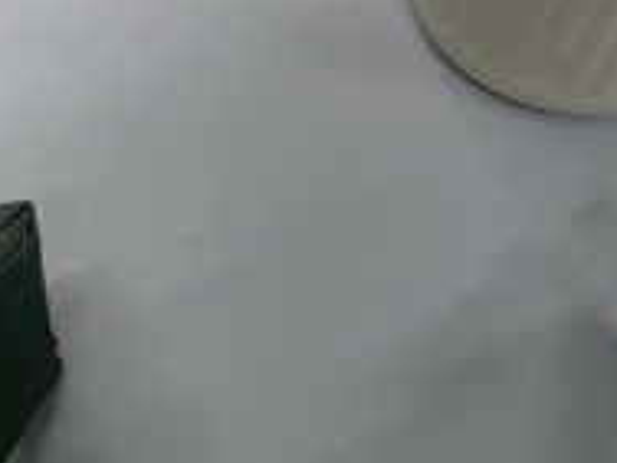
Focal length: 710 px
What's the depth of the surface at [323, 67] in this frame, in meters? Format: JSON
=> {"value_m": 0.124}
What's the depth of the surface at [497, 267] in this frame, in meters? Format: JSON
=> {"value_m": 0.109}
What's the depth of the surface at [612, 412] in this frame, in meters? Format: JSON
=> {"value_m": 0.101}
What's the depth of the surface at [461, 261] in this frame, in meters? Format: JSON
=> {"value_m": 0.110}
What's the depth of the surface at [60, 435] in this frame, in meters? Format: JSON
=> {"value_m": 0.097}
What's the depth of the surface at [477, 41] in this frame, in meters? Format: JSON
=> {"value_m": 0.117}
